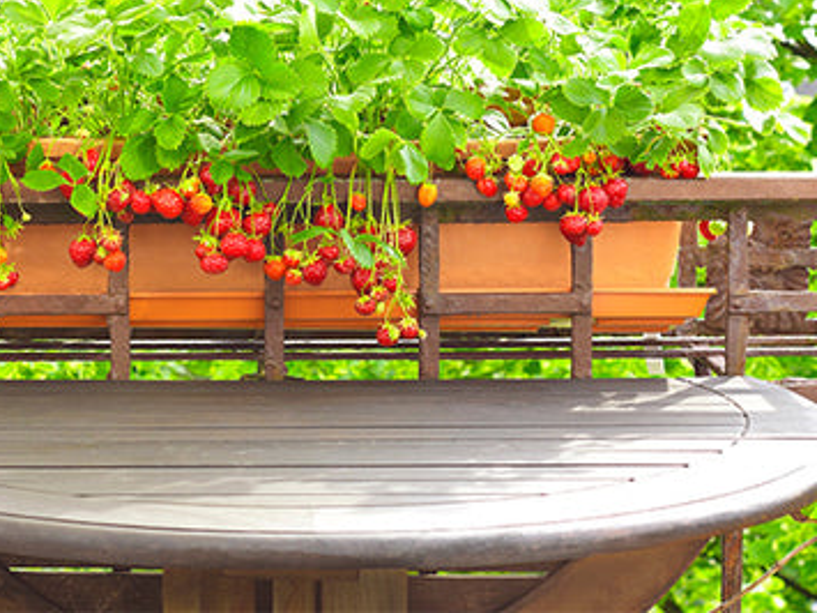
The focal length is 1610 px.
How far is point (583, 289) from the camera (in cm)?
152.8
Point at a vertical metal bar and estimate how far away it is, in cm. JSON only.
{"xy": [429, 293], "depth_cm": 151.8}
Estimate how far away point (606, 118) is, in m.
1.407
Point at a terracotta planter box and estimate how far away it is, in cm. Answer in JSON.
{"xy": [245, 286], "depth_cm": 152.3}
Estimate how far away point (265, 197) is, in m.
1.472
